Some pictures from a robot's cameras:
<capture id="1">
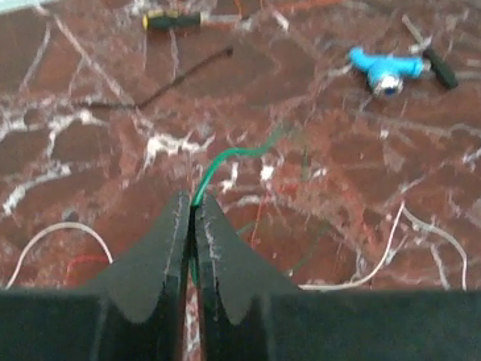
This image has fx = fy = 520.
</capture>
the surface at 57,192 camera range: 55.8 centimeters
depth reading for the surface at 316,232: 58.9 centimeters
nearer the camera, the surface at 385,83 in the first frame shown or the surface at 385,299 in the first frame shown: The surface at 385,299 in the first frame shown
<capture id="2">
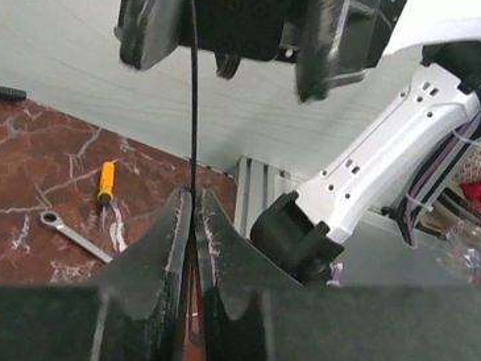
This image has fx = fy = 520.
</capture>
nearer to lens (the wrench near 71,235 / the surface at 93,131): The wrench near 71,235
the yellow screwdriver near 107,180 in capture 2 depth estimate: 65.7 centimeters
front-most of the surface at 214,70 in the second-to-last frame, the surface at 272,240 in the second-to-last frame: The surface at 272,240 in the second-to-last frame
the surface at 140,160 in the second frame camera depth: 74.5 centimeters
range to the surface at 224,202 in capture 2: 75.4 centimeters
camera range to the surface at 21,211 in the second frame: 57.8 centimeters
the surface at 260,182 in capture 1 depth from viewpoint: 60.9 centimeters
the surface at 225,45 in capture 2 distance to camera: 18.8 centimeters
